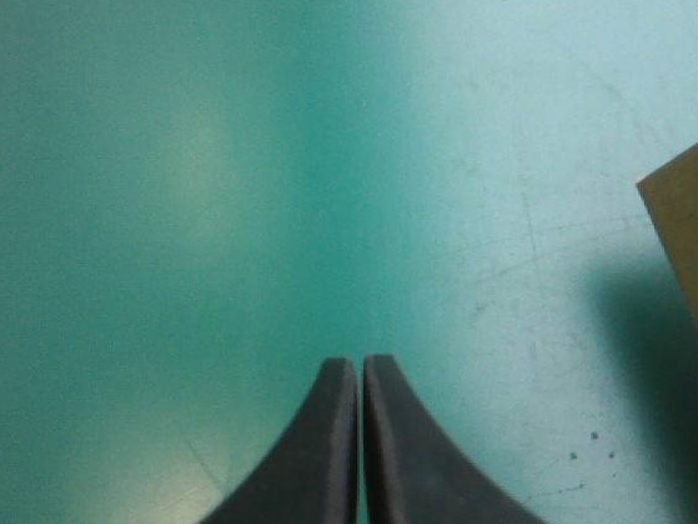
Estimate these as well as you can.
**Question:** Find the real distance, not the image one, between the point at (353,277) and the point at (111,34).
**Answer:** I'd say 23.2 cm.

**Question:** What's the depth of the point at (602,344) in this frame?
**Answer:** 29.4 cm.

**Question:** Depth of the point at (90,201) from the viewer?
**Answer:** Somewhere near 35.9 cm.

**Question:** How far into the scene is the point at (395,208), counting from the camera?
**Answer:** That's 33.0 cm.

